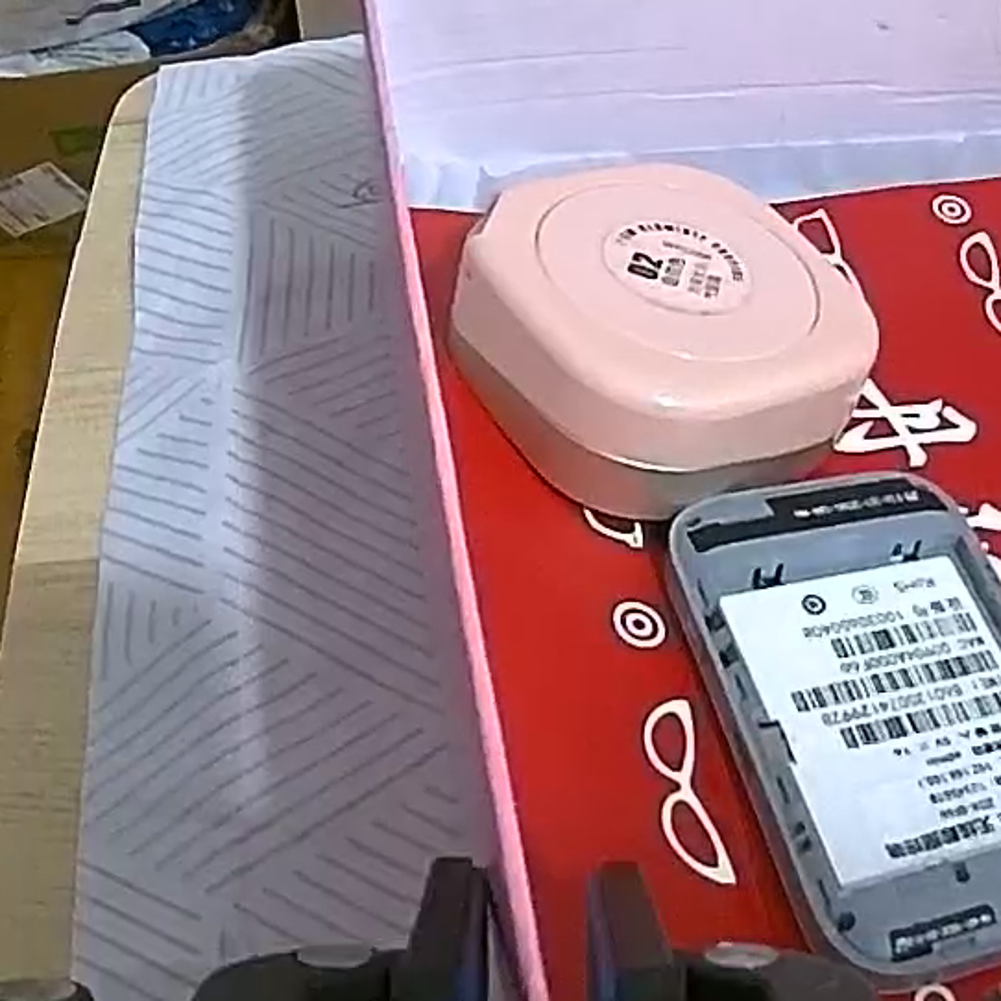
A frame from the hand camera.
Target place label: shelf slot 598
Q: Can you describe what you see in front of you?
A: A pink rounded case and a grey device with a white barcode label sit on a red printed surface, beside a white cloth or paper with grey line patterns on a wooden table.
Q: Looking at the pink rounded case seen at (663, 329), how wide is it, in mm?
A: 81 mm
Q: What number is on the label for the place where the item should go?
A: Slot 598
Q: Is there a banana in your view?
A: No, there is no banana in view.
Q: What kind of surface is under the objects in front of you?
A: They rest on a red surface with white printed designs, inside what looks like a pink-edged box.
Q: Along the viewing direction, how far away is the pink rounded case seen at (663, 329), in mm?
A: 254 mm
